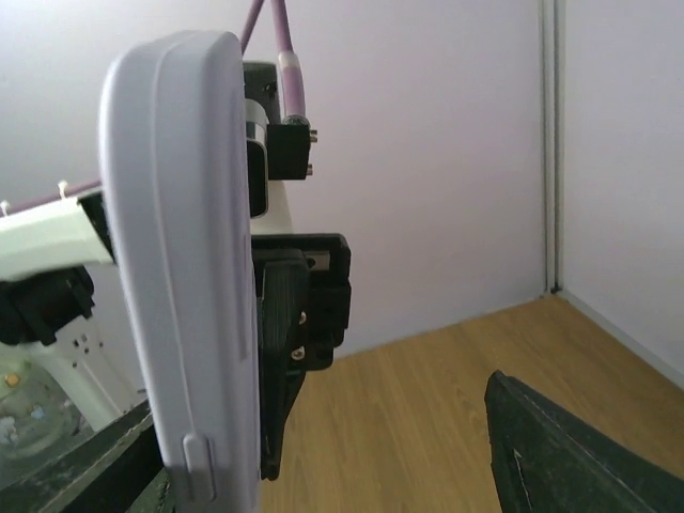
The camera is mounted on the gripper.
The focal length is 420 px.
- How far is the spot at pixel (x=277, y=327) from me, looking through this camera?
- About 6.0 in from the camera.
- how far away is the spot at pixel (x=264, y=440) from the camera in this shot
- 5.1 in or so.
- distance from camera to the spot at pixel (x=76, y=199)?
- Approximately 11.9 in.
